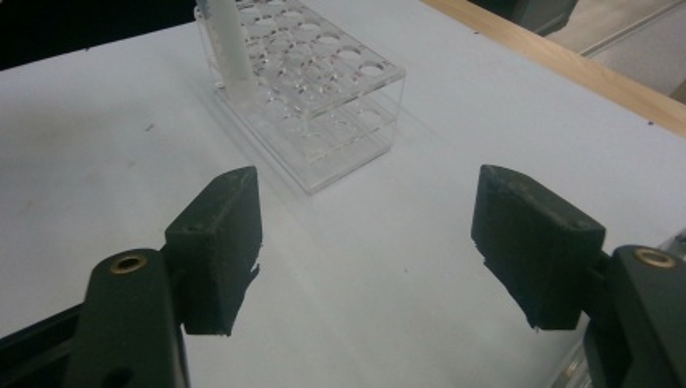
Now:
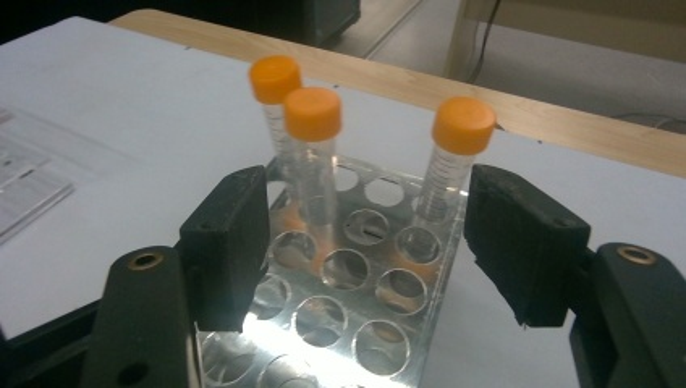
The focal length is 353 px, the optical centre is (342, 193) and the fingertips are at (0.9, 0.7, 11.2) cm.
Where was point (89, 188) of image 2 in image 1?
[401, 151]
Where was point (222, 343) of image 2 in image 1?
out of view
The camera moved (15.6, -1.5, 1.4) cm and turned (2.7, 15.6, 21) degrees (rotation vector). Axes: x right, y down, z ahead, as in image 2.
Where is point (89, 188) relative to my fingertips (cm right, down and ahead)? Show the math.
Match in image 1: (401, 151)
Lens distortion: small
With the camera's turn undone = (401, 151) rotated by (-2.7, -15.6, -21) degrees = (290, 167)
Shift in x = 290 - 89 = 201 px
Pixels from centre = 290 - 342 = -52 px
Depth = (focal length * move right - pixels from centre * move ahead) / shift = (353 * 15.6 - (-52) * 1.4) / 201 = (5506.8 - (-72.8)) / 201 = 5579.6 / 201 = 27.8 cm
Right of the camera ≈ -20.1 cm
Down from the camera ≈ -0.4 cm
From the fingertips = (right, down, depth) - fingertips = (-20.1, -0.4, 27.8) - (0.9, 0.7, 11.2) = (-21.0, -1.1, 16.6) cm
Between the fingers? no
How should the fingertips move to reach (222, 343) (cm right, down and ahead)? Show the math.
Match in image 1: out of view, so can't triangulate
Estimated depth ≈ 10.5 cm
Right of the camera = (x - centre x) * depth / focal length = (222 - 342) * 10.5 / 353 = -3.6 cm
Down from the camera = (y - centre y) * depth / focal length = (343 - 193) * 10.5 / 353 = 4.5 cm
From the fingertips = (right, down, depth) - fingertips = (-3.6, 4.5, 10.5) - (0.9, 0.7, 11.2) = (-4.5, 3.8, -0.7) cm
Between the fingers? no
